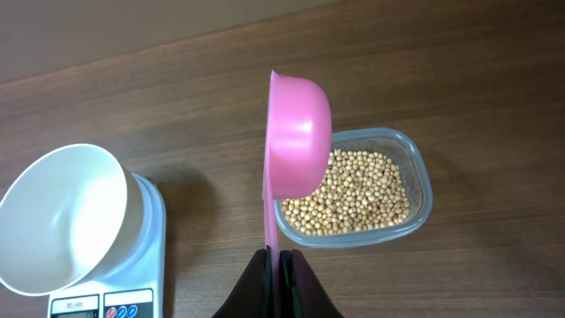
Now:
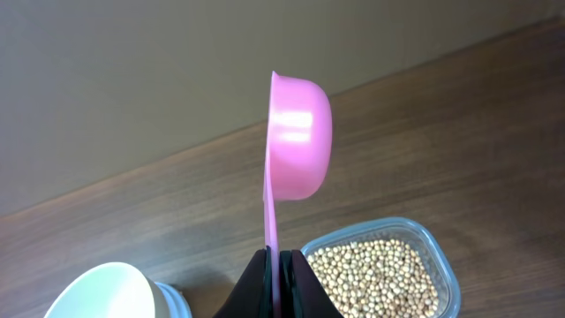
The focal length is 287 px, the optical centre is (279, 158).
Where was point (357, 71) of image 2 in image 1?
out of view
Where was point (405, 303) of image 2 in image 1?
[377, 210]
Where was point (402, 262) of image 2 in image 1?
[381, 174]
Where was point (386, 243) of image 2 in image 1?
[369, 155]
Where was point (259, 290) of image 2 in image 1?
on the gripper
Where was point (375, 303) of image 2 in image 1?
[349, 207]
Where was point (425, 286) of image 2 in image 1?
[398, 198]
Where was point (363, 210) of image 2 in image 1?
[350, 125]
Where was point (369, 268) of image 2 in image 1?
[349, 175]
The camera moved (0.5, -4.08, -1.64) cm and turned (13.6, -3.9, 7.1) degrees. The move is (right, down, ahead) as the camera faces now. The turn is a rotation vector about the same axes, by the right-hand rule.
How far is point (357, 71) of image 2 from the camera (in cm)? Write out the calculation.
In image 1: out of view, so can't triangulate
Depth ≈ 52.5 cm
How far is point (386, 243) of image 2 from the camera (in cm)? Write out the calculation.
In image 1: (369, 155)
Lens distortion: small
Corrected for the turn = (369, 155) rotated by (-13.6, 3.9, -7.1) degrees = (396, 212)
Disparity in y = 212 - 243 = -31 px
Pixels from centre = 212 - 158 = 54 px
Depth = (focal length * move down - pixels from centre * move ahead) / disparity = (287 * (-4.08) - 54 * (-1.64)) / (-31) = (-1170.96 - (-88.56)) / (-31) = -1082.4 / (-31) = 34.9 cm
